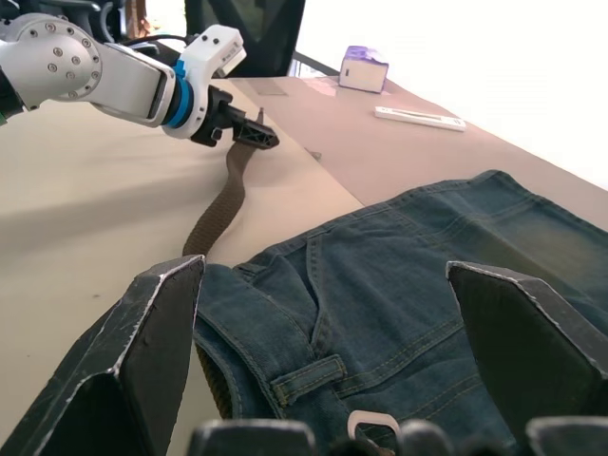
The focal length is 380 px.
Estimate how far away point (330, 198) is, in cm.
42.2
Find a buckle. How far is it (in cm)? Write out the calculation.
Position in the image: (372, 422)
Edges: (347, 424), (398, 424)
Span in pixels = 398 - 347 = 51 px
True span ≈ 2.9 cm
Depth = focal length · true span / span in pixels = 380 · 2.9 / 51 = 21.6 cm
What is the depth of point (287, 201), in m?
0.400
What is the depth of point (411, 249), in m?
0.360
